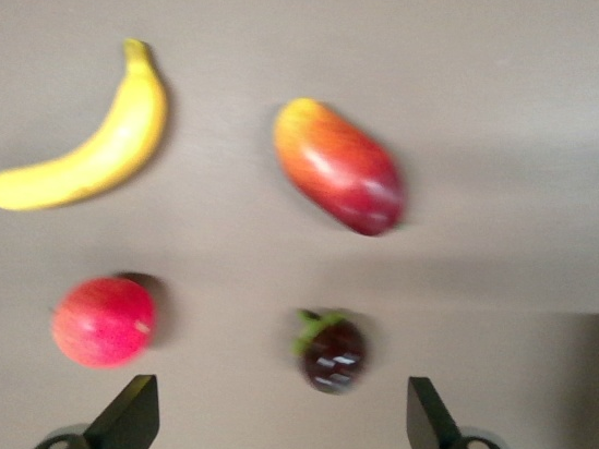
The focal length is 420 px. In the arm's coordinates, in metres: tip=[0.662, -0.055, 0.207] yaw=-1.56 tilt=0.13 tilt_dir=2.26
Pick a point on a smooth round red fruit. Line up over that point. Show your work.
Smooth round red fruit: pixel (102, 322)
Spot straight below the gripper: (321, 269)
Error right in the picture ~ -0.168 m
Error up in the picture ~ -0.027 m
Picture right, in the arm's axes = (cos(yaw), sin(yaw)) = (cos(-1.56), sin(-1.56)) = (0.011, -1.000)
Picture up, in the arm's axes = (-sin(yaw), cos(yaw)) = (1.000, 0.011)
Move = error right * picture right + error up * picture up = -0.168 * (0.011, -1.000) + (-0.027) * (1.000, 0.011) = (-0.029, 0.168) m
New position = tip + move = (0.662, -0.055) + (-0.029, 0.168) = (0.633, 0.113) m
Distance to move = sqrt((-0.029)**2 + 0.168**2) = 0.170 m
Lined up to begin with (within 0.02 m)? 0.170 >= 0.02, so no
